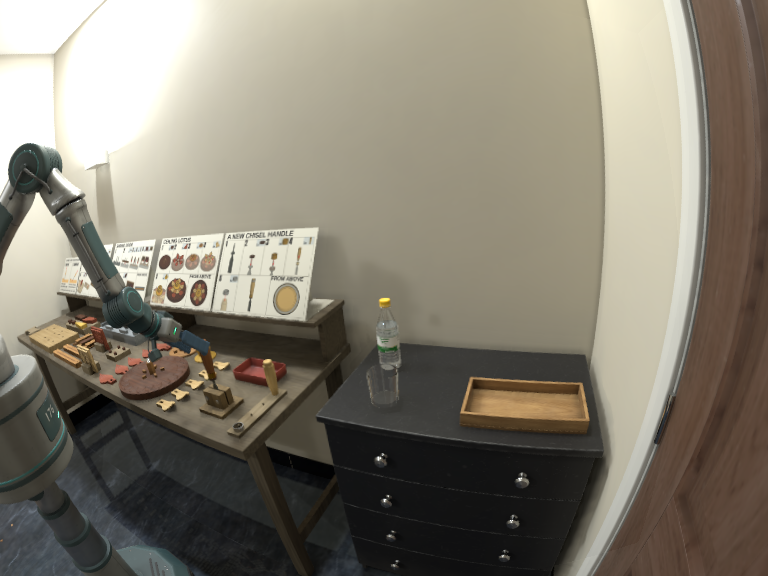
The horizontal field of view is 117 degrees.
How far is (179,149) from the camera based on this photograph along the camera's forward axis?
1.396 meters

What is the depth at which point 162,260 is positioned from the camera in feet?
4.807

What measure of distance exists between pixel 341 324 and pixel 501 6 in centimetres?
115.7

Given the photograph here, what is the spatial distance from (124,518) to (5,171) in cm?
228.9

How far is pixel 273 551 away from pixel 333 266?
47.86 inches

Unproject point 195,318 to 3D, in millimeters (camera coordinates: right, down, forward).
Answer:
(-921, 149, 1679)

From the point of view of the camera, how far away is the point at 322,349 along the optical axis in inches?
48.04

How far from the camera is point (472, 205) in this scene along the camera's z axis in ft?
3.483

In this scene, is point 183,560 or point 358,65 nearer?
point 358,65

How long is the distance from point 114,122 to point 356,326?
5.579 feet

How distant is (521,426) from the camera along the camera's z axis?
773 millimetres

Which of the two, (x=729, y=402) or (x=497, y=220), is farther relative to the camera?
(x=497, y=220)

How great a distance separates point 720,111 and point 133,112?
83.27 inches

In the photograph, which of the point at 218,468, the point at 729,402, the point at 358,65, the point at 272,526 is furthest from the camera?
the point at 218,468

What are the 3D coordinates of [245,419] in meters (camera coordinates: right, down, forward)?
(-0.371, 0.352, 0.919)

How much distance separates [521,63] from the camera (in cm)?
87.3

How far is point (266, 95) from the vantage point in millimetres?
1176

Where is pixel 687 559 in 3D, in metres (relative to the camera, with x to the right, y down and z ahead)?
(0.343, 0.307, 0.245)

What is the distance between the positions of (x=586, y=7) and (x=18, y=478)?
1892mm

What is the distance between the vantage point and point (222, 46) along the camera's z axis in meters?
1.169

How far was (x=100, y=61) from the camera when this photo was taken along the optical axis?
1444 mm

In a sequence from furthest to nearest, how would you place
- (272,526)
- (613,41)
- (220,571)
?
(272,526) > (220,571) > (613,41)

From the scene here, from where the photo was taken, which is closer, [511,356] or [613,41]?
[613,41]
